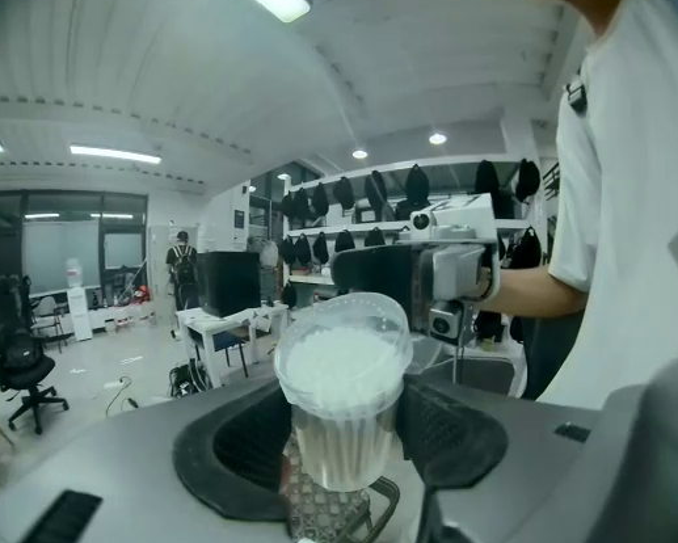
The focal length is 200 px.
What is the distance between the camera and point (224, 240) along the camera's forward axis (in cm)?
440.9

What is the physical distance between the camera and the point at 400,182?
1605mm

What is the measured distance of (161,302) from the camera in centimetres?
304.1

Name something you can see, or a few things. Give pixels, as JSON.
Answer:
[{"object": "clear plastic lid", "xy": [342, 354]}]

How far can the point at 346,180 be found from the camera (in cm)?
148.8

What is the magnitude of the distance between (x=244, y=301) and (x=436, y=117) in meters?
2.698

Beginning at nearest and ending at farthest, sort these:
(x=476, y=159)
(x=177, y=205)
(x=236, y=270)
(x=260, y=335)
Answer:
(x=476, y=159) < (x=236, y=270) < (x=260, y=335) < (x=177, y=205)

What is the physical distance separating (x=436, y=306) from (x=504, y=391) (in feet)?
3.080

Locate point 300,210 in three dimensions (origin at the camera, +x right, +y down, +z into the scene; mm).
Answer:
(-339, -549, 1723)

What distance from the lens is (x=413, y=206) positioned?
1.504m

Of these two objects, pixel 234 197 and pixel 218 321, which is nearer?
pixel 218 321

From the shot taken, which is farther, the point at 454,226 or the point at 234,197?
the point at 234,197

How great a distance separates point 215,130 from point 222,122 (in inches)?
8.49

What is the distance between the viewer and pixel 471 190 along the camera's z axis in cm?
149.7

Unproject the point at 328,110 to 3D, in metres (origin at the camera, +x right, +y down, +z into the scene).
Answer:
(-0.122, -1.847, 1.934)

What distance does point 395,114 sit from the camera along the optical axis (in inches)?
73.61

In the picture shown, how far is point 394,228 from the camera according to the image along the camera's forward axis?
4.376ft

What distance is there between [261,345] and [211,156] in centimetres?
315.8
